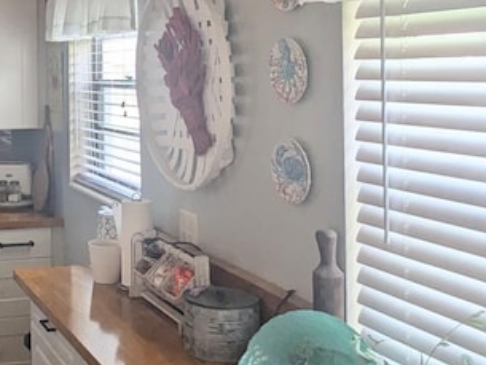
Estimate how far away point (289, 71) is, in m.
2.439
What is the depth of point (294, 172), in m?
2.463
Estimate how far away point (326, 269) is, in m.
2.234
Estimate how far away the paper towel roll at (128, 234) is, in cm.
322.7
